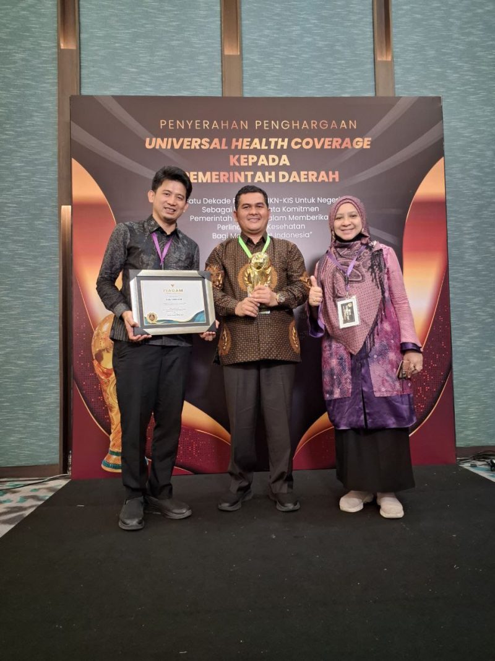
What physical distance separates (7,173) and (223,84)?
64.3 inches

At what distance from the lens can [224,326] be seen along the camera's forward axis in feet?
7.55

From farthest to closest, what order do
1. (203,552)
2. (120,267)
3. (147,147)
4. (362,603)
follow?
(147,147) → (120,267) → (203,552) → (362,603)

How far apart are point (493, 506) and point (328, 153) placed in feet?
7.53

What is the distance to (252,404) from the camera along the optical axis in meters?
2.24

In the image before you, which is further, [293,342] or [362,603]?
[293,342]

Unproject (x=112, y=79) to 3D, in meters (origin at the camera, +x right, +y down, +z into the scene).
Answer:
(-0.96, -1.77, 3.01)

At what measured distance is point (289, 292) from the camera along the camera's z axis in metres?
2.22

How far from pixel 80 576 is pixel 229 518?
2.43 ft

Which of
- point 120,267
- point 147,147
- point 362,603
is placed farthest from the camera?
point 147,147

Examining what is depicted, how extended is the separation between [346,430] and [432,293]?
4.36 feet

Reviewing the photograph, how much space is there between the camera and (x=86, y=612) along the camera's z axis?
1.32 m

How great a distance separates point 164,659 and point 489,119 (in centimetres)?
380

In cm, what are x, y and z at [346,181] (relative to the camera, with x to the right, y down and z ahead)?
(66, -100, 286)

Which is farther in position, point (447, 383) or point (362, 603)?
point (447, 383)

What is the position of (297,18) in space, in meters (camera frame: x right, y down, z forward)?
(0.37, -2.28, 3.11)

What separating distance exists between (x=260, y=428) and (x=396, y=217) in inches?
66.3

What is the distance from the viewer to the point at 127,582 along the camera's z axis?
4.90ft

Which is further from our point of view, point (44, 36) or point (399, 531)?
point (44, 36)

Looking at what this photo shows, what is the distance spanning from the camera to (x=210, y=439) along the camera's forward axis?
2.78 meters

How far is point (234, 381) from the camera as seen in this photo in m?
2.22

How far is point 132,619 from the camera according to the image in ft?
4.18

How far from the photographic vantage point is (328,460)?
283 cm
